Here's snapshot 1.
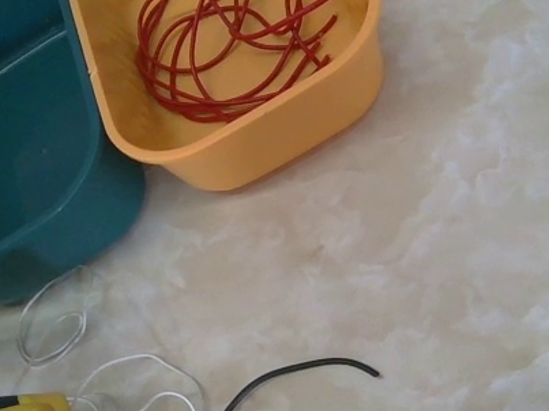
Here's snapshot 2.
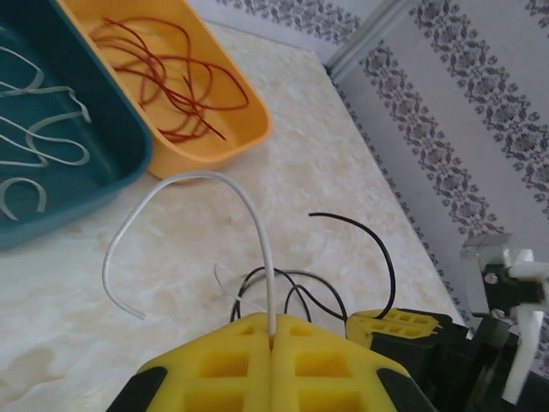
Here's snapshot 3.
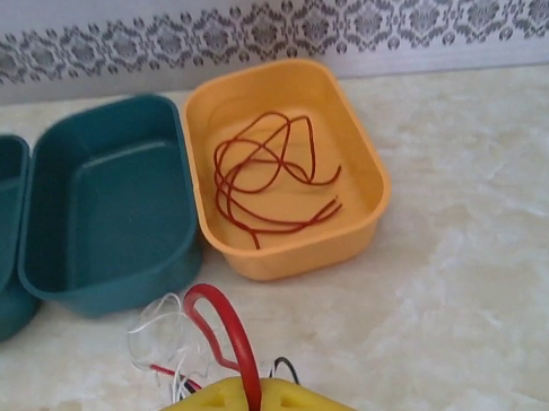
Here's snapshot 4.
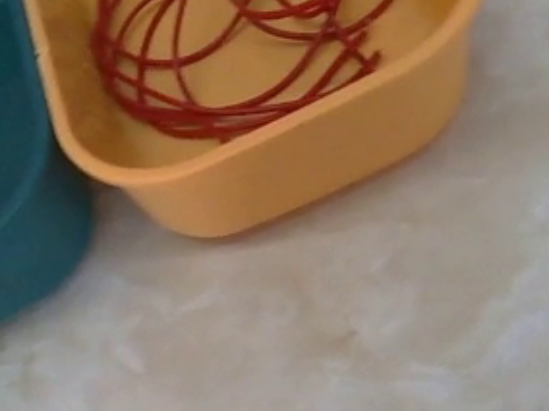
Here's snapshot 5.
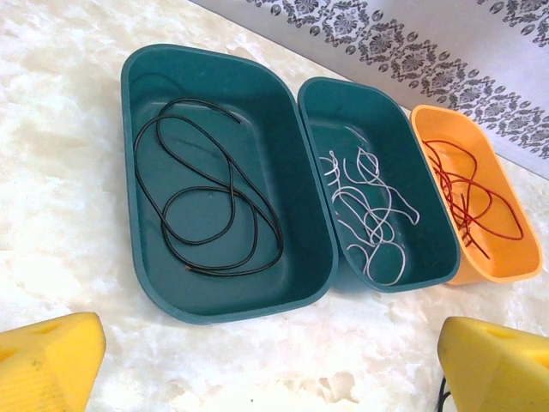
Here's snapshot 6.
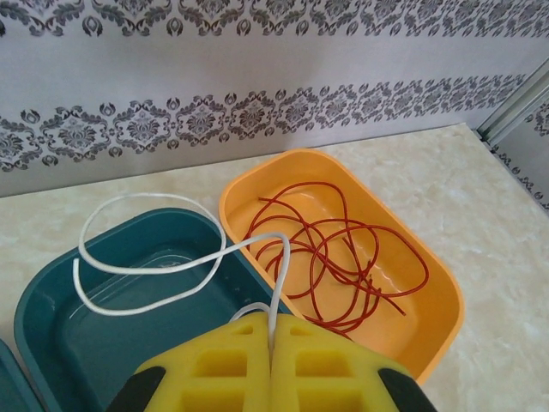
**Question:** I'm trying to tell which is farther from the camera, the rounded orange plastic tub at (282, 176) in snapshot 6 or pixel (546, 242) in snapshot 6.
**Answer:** Pixel (546, 242) in snapshot 6.

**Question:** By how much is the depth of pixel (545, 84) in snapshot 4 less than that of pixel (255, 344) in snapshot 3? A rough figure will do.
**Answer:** 5 cm.

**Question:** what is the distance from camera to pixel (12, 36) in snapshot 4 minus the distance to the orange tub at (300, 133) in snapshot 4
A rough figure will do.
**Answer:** Approx. 16 cm.

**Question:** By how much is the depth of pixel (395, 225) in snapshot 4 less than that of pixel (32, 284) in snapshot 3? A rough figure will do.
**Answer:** 6 cm.

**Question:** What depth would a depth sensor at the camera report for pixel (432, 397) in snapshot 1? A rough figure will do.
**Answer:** Approx. 24 cm.

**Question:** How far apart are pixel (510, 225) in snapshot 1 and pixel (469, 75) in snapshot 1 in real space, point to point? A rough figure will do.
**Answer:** Approx. 10 cm.

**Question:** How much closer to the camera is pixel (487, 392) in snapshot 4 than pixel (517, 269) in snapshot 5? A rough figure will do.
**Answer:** 18 cm.

